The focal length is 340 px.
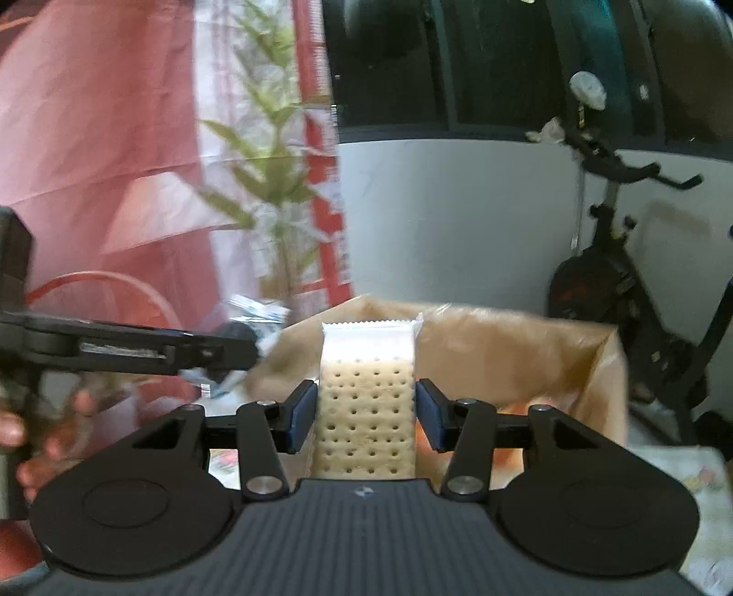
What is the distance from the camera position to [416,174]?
116.6cm

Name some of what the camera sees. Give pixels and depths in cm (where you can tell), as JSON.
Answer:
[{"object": "clear-wrapped pale perforated cracker pack", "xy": [366, 412]}, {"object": "open brown cardboard box", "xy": [505, 340], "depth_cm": 31.9}]

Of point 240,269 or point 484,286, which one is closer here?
point 240,269

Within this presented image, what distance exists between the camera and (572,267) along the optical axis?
1185mm

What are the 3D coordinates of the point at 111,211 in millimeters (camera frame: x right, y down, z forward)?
(-420, -152, 433)

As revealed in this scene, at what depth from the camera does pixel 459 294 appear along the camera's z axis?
1.353 meters

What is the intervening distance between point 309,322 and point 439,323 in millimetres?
137

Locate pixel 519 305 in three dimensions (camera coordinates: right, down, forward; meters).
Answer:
(0.694, 0.009, 1.436)

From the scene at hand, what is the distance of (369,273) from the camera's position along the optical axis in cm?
123.5

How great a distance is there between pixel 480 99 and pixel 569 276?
0.847 metres

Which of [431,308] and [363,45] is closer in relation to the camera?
[431,308]

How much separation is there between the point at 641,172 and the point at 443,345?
30.77 inches

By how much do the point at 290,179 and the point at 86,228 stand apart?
459mm

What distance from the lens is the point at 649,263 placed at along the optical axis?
102.0cm

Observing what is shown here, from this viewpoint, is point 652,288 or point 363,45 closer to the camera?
point 652,288

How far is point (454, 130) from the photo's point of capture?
123.5 centimetres

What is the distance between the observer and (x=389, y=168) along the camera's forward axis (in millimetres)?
1135

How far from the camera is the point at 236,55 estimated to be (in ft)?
1.771
